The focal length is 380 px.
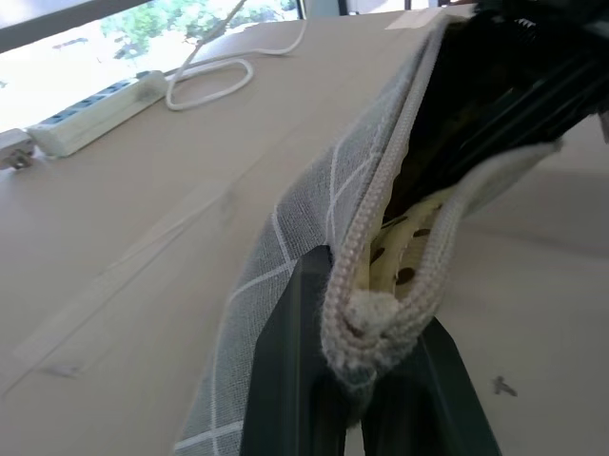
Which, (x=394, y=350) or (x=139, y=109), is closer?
(x=394, y=350)

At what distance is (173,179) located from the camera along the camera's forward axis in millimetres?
324

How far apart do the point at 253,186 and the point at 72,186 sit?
202 millimetres

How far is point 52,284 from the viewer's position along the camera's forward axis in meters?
0.248

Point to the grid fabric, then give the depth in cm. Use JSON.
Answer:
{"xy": [296, 229], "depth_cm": 11.1}

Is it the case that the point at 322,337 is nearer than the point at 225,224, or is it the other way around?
the point at 322,337

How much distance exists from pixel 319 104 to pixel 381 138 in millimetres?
313

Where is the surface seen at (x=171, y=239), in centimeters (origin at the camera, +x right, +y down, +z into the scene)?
(-9.2, 0.8, 25.8)

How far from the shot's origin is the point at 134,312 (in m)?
0.213

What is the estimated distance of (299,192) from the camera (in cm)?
11.7

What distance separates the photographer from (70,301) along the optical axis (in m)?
0.231

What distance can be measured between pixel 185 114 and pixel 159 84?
0.090 metres

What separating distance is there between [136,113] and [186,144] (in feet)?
0.508

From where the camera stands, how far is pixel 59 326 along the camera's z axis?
0.712 feet

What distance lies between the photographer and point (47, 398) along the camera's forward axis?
0.593 ft

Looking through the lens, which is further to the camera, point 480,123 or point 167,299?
point 167,299

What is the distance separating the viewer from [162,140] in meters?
0.402

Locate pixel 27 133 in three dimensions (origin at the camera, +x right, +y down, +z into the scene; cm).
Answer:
(-31.9, -10.9, 42.6)
